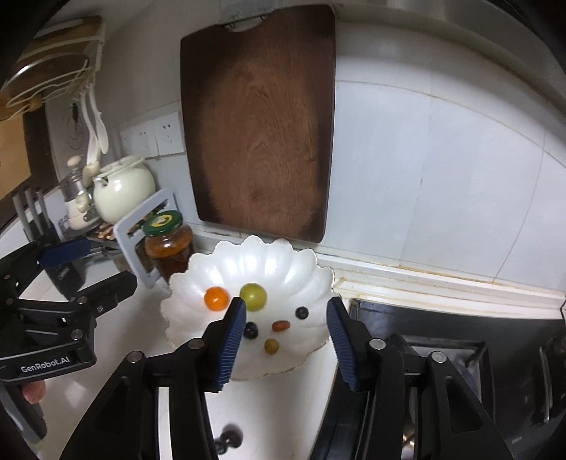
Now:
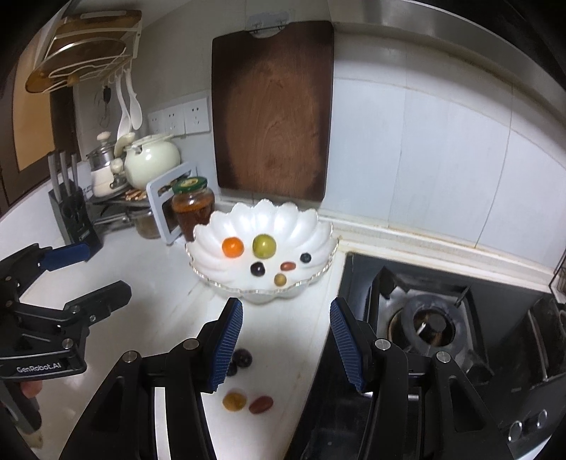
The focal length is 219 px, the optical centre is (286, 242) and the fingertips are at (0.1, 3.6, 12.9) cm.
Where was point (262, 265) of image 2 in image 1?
[251, 326]
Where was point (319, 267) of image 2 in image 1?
[319, 327]
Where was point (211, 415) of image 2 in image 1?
out of view
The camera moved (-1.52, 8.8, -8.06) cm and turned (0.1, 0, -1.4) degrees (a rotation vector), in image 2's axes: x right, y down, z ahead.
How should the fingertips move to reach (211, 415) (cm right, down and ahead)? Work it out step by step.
In image 1: out of view, so can't triangulate
Depth by eye ≈ 19.8 cm
Right of the camera ≈ -9.5 cm
Down from the camera ≈ 21.8 cm
Offset = (right, down, depth) - fingertips = (-9.5, 21.8, 19.8) - (0.1, 3.6, 12.9) = (-9.6, 18.2, 6.9) cm
Between the fingers? no
